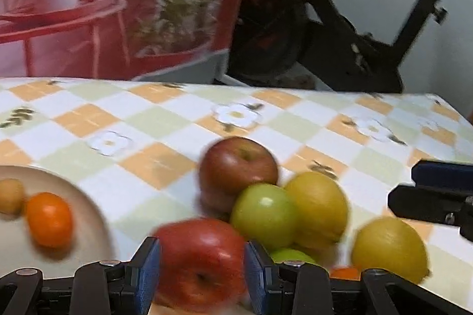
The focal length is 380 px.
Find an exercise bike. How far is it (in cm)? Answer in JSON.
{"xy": [276, 36], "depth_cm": 126.3}
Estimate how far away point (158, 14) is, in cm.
96.7
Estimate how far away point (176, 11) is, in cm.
100.8
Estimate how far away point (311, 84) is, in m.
1.39
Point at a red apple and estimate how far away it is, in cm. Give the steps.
Location: (234, 164)
Edge pixels: (200, 190), (268, 150)
Size in the image = √((268 − 200)² + (190 − 150)²) = 79 px
Actual size ≈ 5.6 cm
Depth = focal length × actual size / size in the image = 380 × 5.6 / 79 = 26.9 cm
